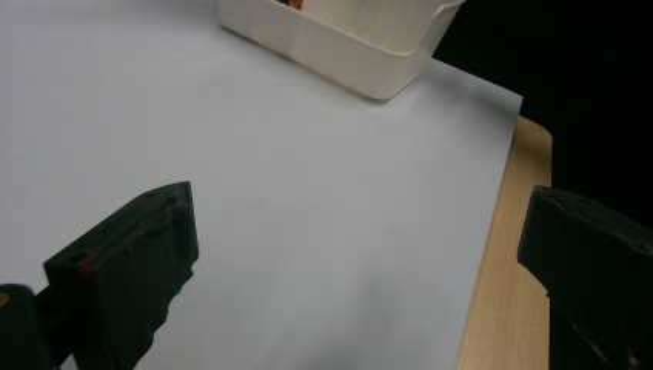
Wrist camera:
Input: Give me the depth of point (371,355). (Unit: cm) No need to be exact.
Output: About 15 centimetres from the camera.
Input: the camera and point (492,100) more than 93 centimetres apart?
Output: no
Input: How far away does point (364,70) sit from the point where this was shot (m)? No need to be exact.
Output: Estimated at 0.30 metres.
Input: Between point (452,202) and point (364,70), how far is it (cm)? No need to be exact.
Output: Roughly 14 centimetres.
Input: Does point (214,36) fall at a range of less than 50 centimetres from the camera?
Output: yes
